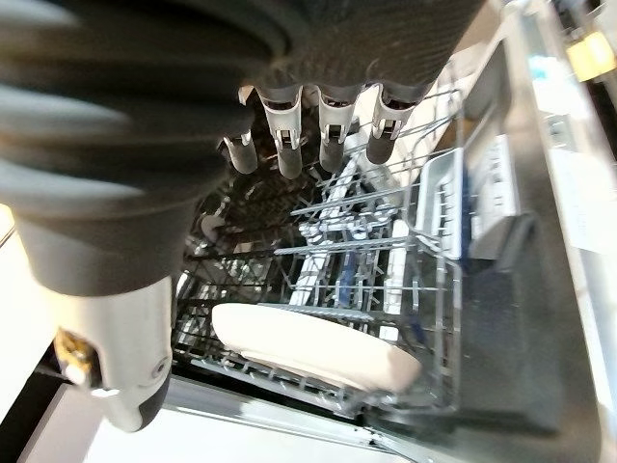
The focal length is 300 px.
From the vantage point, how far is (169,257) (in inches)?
2.71

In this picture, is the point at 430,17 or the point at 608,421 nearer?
the point at 430,17

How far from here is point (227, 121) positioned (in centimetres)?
6.3

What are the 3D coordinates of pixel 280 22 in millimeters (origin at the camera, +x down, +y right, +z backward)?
(-43, -3, -59)

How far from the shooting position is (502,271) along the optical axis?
0.23m

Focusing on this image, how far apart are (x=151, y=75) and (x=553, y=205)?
0.26m

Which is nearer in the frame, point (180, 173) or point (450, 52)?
point (180, 173)

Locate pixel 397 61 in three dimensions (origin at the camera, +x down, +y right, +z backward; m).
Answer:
(-0.047, 0.026, -0.079)

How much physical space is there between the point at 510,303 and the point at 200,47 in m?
0.25

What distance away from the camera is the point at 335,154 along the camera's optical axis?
171 mm

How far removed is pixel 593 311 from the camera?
6.55 inches

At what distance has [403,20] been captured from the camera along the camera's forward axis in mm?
67

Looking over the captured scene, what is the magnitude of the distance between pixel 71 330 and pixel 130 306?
0.01m

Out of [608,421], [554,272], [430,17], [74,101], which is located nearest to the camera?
[74,101]

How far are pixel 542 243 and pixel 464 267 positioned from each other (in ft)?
0.23

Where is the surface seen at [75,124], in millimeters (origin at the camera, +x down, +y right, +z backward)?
(-18, -34, -47)

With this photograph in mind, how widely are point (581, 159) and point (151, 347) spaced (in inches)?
11.60

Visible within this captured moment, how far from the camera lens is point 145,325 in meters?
0.07

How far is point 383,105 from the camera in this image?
0.12m

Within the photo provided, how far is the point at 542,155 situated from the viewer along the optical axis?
0.24 metres

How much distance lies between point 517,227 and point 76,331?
0.926 ft

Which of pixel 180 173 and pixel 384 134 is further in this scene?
pixel 384 134

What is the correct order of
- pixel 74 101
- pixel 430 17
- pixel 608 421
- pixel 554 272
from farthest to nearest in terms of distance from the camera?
pixel 554 272, pixel 608 421, pixel 430 17, pixel 74 101
